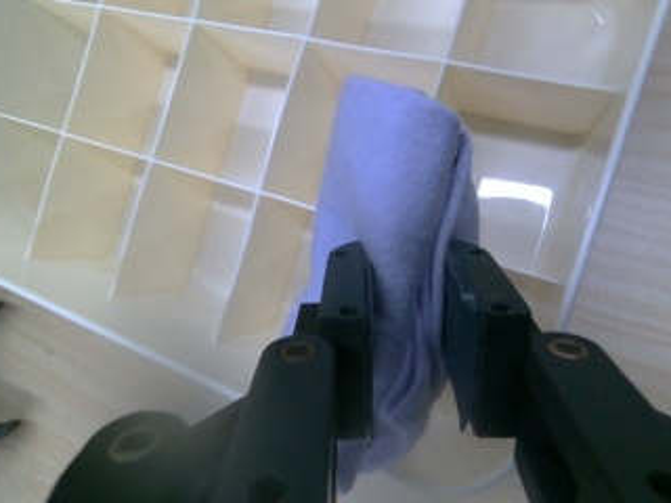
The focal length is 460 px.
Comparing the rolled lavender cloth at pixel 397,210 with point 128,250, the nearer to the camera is the rolled lavender cloth at pixel 397,210.
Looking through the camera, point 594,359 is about 6.4 cm away.
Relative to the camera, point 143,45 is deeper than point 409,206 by 15.7 cm.
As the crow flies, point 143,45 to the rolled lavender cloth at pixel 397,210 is 21.8 cm.
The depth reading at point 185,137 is 21.6 cm.
